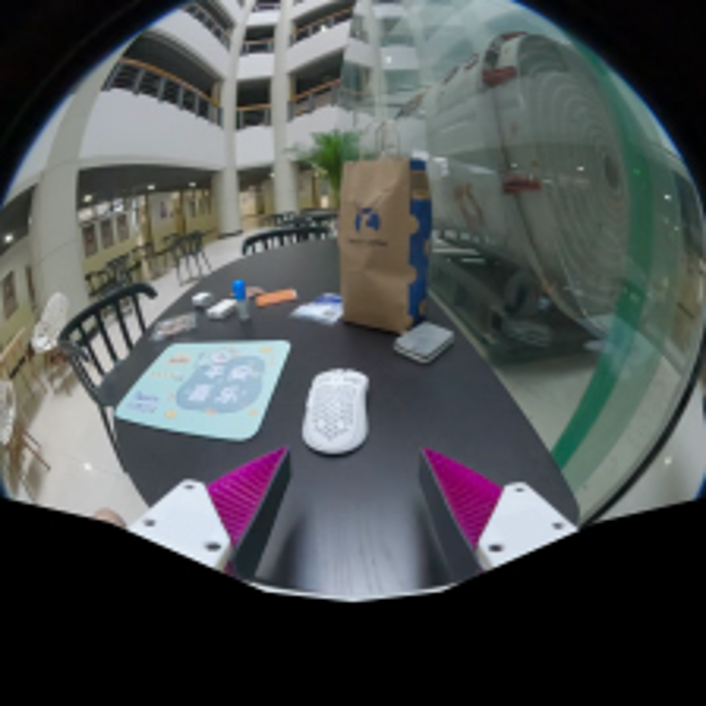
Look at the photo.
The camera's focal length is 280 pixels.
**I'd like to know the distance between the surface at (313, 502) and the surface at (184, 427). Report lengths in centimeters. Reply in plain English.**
The distance is about 19.5 centimeters.

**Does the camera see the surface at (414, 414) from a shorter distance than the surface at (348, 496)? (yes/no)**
No.

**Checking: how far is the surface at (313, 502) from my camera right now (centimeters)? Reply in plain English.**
Around 21.4 centimeters.

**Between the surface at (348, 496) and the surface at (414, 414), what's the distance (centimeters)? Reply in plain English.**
It's about 12.8 centimeters.

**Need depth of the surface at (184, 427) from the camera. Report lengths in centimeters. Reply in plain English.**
Approximately 28.8 centimeters.

